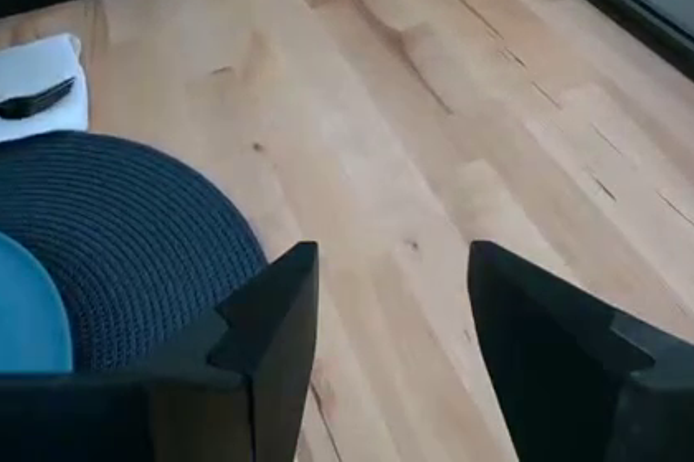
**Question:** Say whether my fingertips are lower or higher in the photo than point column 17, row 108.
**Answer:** Lower.

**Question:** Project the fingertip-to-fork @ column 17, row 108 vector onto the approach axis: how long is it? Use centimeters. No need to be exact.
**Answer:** 30 centimetres.

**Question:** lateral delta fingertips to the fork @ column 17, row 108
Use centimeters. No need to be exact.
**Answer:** Left: 26 centimetres.

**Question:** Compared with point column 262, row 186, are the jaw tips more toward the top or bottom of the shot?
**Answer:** Bottom.

